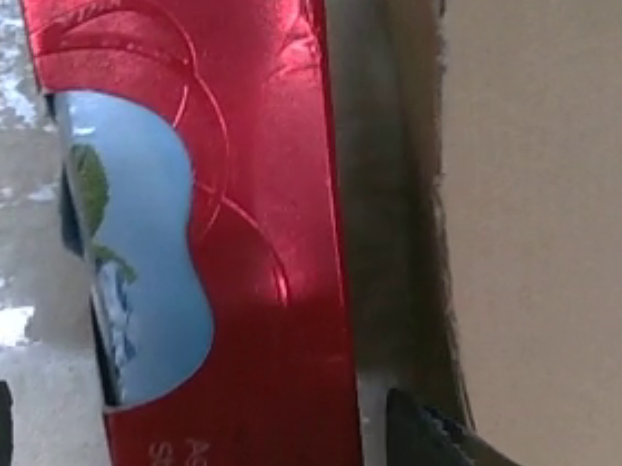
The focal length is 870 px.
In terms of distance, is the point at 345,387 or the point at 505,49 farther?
the point at 505,49

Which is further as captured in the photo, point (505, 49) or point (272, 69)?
point (505, 49)

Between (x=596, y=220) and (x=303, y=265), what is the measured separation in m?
0.081

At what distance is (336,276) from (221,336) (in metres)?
0.019

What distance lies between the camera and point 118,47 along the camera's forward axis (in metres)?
0.116

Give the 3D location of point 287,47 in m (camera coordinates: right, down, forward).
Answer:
(-0.003, -0.025, 0.118)

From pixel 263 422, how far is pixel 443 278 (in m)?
0.055

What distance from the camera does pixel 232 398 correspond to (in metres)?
0.129

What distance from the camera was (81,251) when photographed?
0.128 metres

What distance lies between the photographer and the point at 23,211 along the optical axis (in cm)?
17.0

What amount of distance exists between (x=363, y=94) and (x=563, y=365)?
7.3 centimetres

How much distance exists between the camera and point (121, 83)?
0.117 meters

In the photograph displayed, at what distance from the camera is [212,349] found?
127 millimetres

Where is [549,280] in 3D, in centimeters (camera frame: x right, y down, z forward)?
(4.9, 1.0, 18.4)

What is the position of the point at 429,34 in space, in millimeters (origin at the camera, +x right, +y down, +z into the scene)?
(19, -33, 146)

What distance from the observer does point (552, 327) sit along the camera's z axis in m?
0.187

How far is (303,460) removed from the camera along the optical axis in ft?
0.438

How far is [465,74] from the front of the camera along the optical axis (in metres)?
0.170

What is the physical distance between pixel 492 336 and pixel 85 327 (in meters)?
0.086
